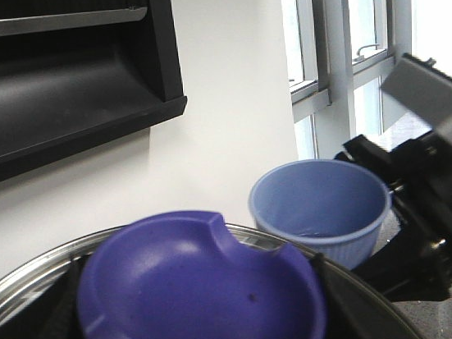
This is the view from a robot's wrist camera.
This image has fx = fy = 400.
To get the pale blue cup sliding toward the black range hood, which side of it do I hit, right or left, camera view? right
To set a sponge in the same half of the image as the pale blue cup, should the robot put it in the left or right half? right
Poking the black range hood so it moves away from the image's vertical centre line: left or right side? right
